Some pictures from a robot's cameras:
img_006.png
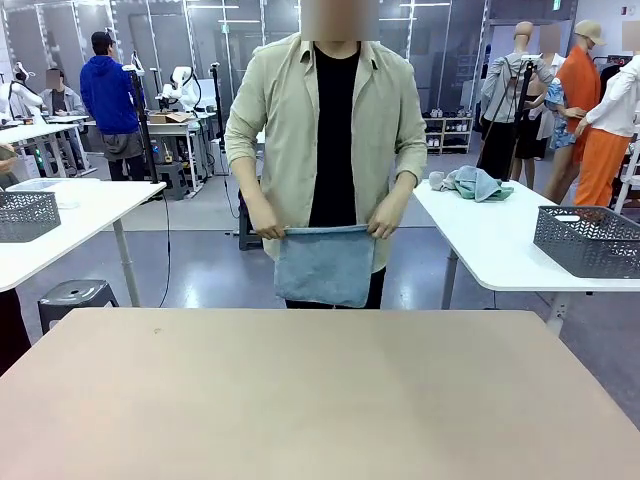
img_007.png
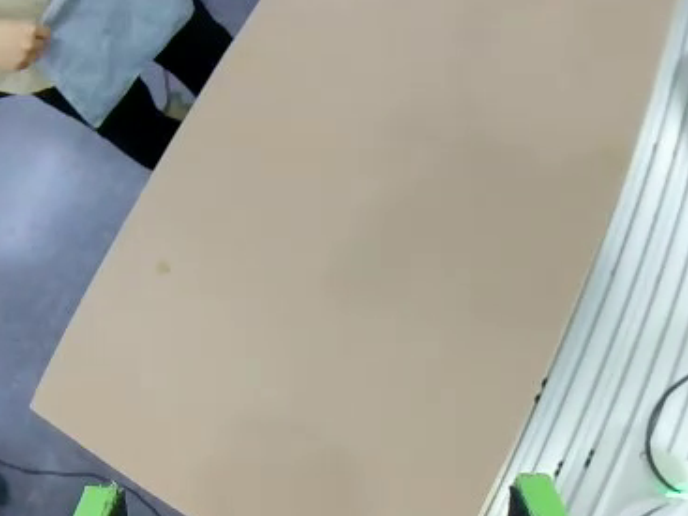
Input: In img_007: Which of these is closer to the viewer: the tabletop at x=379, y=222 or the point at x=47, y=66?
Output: Of the tabletop at x=379, y=222 and the point at x=47, y=66, nearest the camera position is the tabletop at x=379, y=222.
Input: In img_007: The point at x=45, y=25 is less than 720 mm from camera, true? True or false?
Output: false
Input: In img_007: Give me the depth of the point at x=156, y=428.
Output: In camera coordinates, the point at x=156, y=428 has a depth of 795 mm.
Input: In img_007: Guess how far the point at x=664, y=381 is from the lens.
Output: The point at x=664, y=381 lies at roughly 781 mm from the camera.
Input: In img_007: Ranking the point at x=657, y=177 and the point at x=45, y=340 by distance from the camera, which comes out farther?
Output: Of the point at x=657, y=177 and the point at x=45, y=340, the one farther from the camera is the point at x=45, y=340.
